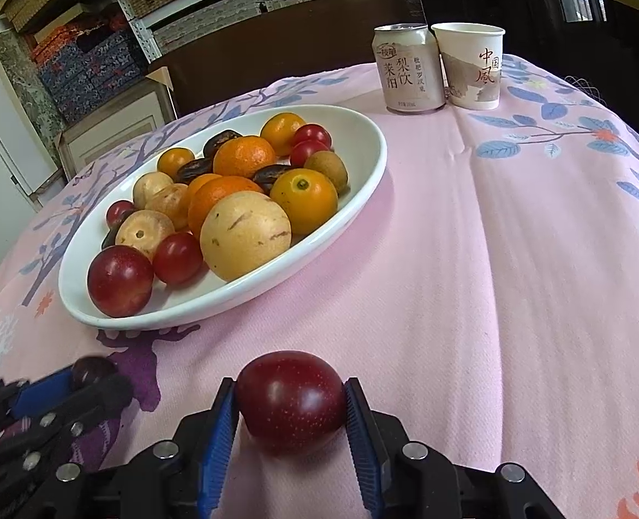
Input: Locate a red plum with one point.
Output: (290, 400)
